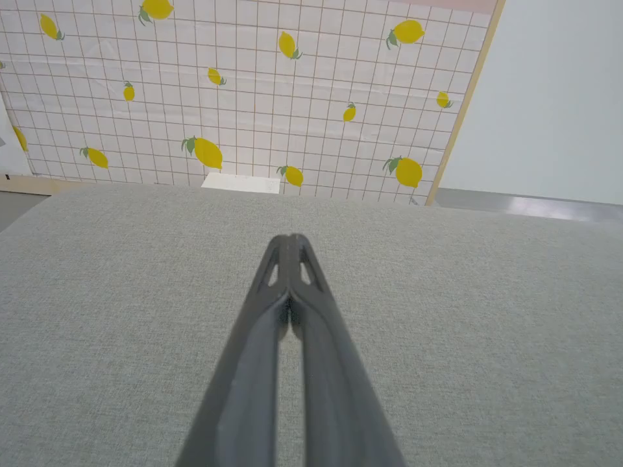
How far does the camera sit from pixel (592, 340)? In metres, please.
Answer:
0.286m
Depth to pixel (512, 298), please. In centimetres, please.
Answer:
31.5cm
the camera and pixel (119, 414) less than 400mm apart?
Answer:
yep
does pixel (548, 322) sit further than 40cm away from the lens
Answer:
nope
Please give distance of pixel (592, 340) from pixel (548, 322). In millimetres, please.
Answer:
35mm
